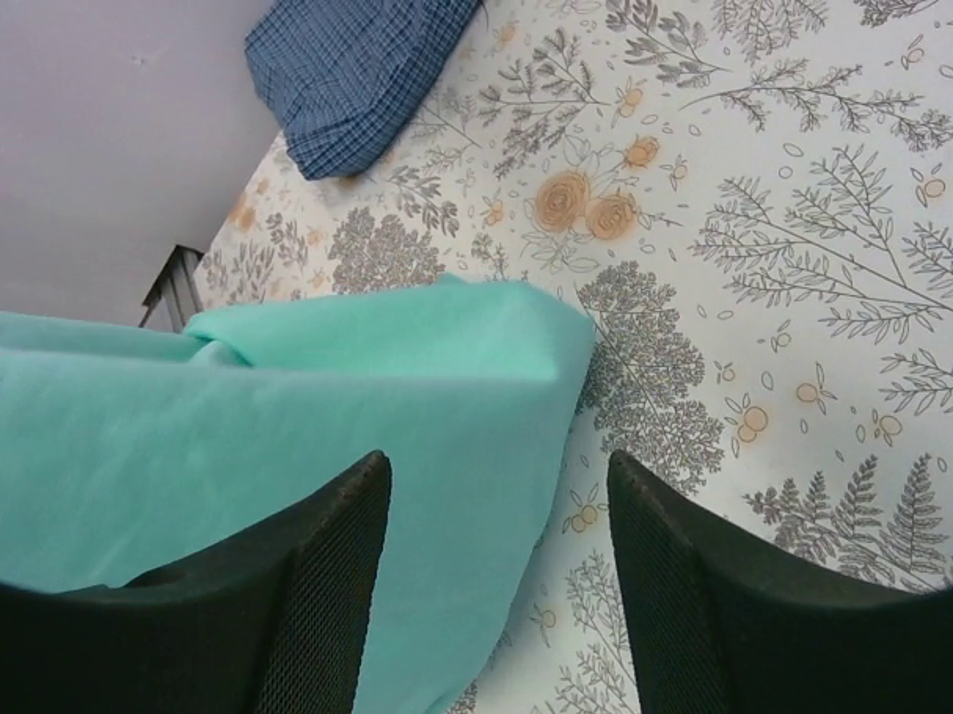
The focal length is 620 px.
Would you need to slide right to line up with the floral cloth at x=759, y=184? (yes/no)
Yes.
At what distance from the camera does the floral cloth at x=759, y=184 appear? Answer in cm.
Approx. 29.8 cm.
